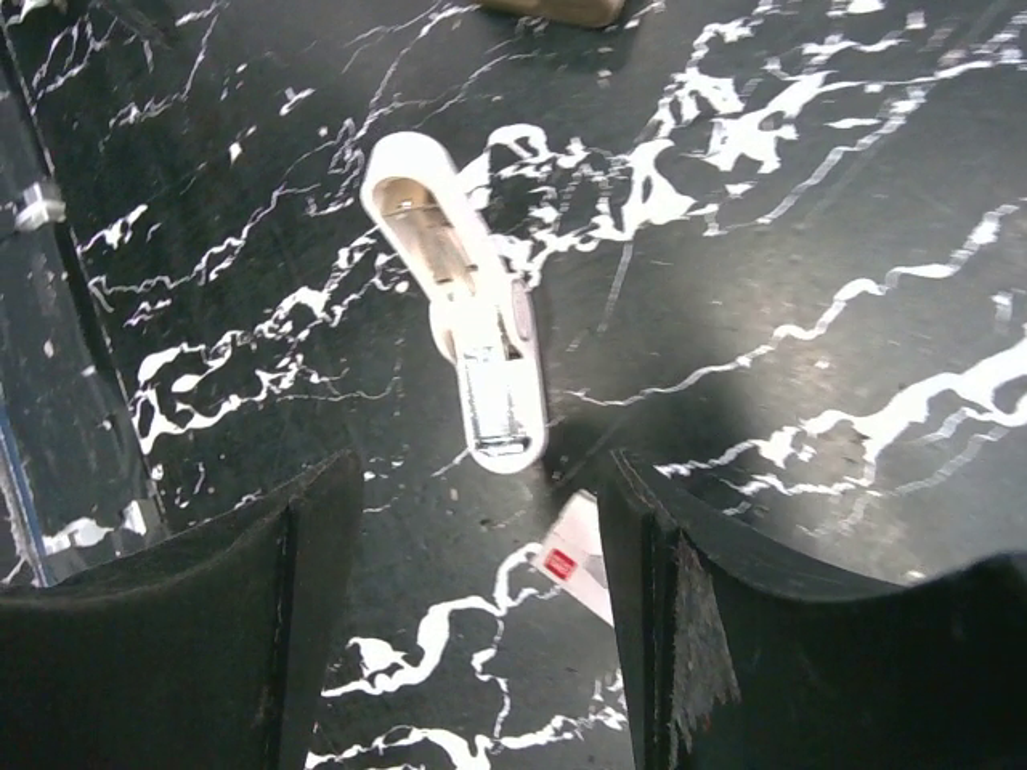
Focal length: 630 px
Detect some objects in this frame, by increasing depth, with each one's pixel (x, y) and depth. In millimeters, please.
white red card: [570, 555]; 198 mm
white plastic stapler: [480, 315]; 204 mm

